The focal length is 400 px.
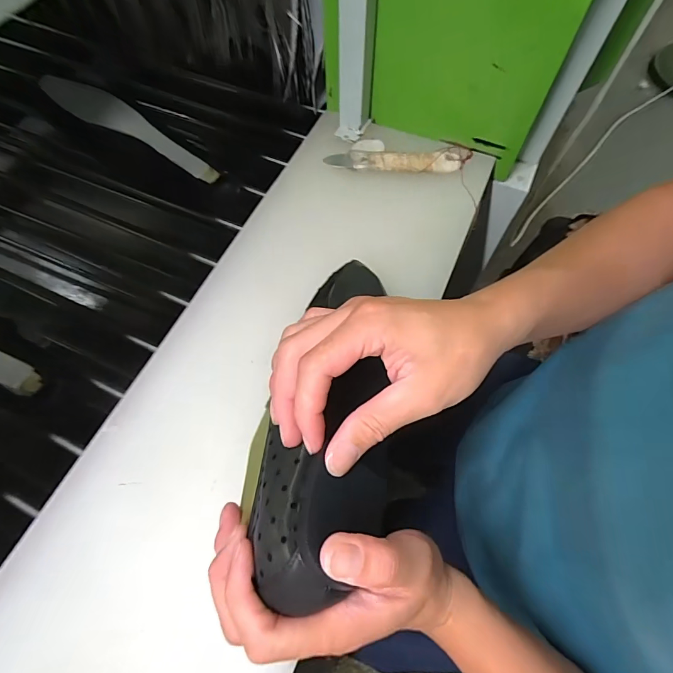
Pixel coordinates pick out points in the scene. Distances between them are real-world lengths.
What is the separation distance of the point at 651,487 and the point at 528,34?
40.7cm

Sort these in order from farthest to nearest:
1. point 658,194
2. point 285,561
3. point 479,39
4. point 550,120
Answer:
point 550,120, point 479,39, point 658,194, point 285,561

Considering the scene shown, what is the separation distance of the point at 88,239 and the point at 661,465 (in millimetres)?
913

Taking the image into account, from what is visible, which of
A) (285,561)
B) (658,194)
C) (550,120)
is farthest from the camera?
(550,120)

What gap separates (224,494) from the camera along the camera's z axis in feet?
1.129

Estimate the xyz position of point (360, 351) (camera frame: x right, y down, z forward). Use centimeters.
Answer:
(1.4, 0.8, 22.5)

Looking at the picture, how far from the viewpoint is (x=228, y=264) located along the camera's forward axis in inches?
17.39

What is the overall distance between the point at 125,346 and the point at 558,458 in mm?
714

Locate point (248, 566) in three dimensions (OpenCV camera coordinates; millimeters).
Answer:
(-49, 128, 221)

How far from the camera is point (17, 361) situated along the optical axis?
0.402 m

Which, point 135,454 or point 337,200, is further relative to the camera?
point 337,200

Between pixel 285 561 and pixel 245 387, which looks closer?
pixel 285 561

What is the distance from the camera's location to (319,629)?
0.213 meters

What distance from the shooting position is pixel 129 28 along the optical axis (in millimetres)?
595

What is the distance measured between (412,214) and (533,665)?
421 millimetres

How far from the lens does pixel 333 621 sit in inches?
8.53

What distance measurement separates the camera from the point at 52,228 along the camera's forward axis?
2.593 ft

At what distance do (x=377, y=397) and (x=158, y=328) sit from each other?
0.628 m

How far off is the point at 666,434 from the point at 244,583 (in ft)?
0.780

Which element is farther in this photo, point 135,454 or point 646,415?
point 135,454

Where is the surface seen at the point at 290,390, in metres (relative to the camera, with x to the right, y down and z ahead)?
(-0.028, 0.034, 0.245)

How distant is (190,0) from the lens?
0.520 meters

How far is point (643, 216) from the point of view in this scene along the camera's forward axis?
316 mm
